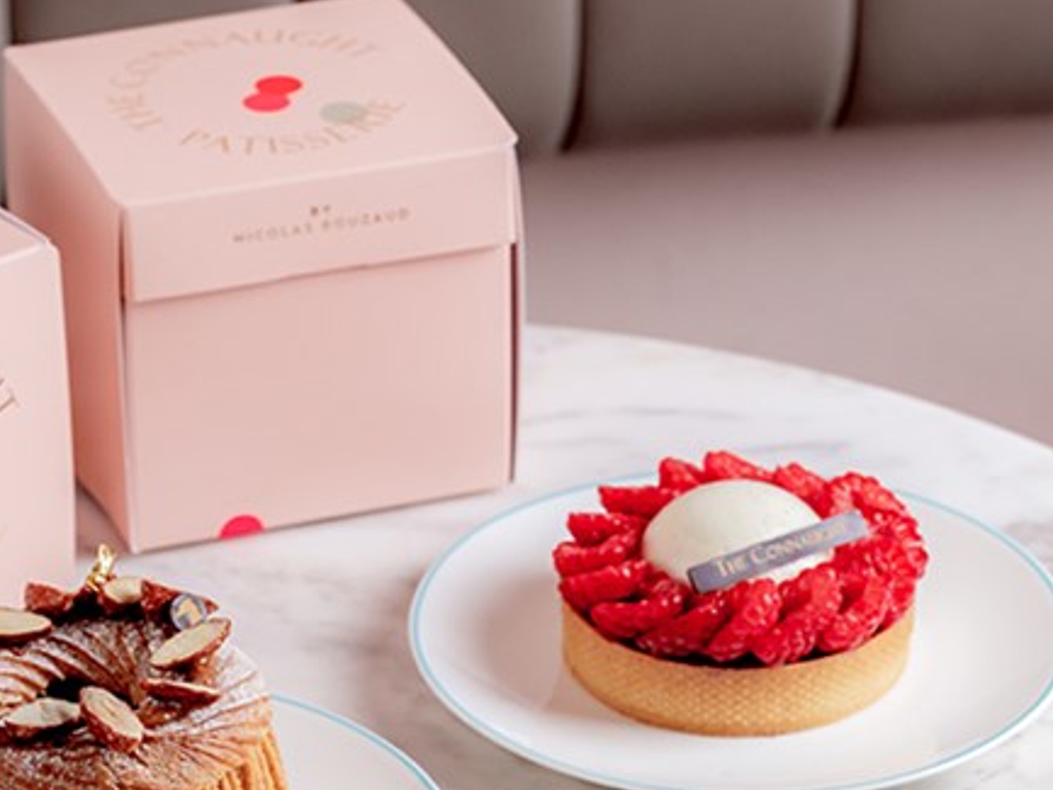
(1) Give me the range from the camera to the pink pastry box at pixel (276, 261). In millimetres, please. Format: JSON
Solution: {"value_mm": 1023}
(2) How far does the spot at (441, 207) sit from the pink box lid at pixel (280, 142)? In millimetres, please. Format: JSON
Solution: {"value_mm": 46}
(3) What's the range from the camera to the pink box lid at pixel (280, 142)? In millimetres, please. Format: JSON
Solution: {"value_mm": 1033}
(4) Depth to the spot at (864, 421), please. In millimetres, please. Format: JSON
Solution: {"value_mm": 1138}
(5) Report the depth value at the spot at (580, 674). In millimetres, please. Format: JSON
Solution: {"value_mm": 989}
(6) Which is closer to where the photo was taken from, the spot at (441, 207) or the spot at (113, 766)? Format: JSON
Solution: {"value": "spot at (113, 766)"}
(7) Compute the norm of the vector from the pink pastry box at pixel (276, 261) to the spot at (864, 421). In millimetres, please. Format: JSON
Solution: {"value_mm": 205}
